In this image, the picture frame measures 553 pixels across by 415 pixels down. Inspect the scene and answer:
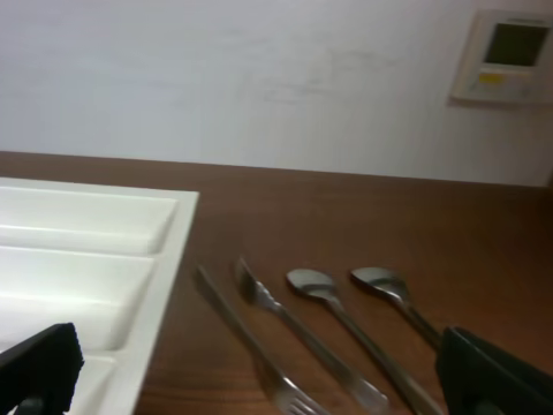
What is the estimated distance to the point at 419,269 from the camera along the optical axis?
1.409ft

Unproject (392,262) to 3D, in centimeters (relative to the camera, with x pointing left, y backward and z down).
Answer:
(-13.1, -43.4, 6.2)

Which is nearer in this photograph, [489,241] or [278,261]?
[278,261]

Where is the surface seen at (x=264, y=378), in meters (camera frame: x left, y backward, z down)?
(0.009, -0.280, 0.129)

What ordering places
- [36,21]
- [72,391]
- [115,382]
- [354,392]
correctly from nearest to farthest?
[72,391] < [115,382] < [354,392] < [36,21]

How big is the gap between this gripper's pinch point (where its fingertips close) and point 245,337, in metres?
0.228

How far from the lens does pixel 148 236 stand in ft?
1.340

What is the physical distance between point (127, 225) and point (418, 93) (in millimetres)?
468

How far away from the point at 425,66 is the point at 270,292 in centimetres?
42.3

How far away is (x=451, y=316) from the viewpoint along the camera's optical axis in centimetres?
36.7

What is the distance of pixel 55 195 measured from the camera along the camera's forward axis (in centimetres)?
38.8

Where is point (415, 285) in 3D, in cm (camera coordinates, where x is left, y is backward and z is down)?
(-14.6, -40.3, 8.2)

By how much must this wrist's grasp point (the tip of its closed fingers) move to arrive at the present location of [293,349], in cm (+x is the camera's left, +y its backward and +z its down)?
(-1.9, -21.3, 8.2)

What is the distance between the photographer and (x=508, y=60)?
567mm

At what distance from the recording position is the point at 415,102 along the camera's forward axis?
0.593 meters

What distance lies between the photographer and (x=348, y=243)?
1.499 ft

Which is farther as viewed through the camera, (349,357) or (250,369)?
(349,357)

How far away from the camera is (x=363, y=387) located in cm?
28.5

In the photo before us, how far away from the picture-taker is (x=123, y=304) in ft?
1.045

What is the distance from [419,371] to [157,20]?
1.706 feet

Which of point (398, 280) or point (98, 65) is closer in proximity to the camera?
point (398, 280)

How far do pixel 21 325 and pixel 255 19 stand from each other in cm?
45.8

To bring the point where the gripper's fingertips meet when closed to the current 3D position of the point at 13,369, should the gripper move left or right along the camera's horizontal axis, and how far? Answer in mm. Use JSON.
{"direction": "left", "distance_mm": 44}

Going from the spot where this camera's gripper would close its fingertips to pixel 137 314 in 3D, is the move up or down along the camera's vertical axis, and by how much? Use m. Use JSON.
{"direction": "down", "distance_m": 0.041}

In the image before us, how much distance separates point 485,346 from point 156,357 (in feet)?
0.850

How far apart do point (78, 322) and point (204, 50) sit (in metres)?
0.399

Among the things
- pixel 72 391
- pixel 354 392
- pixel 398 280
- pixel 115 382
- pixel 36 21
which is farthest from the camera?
pixel 36 21
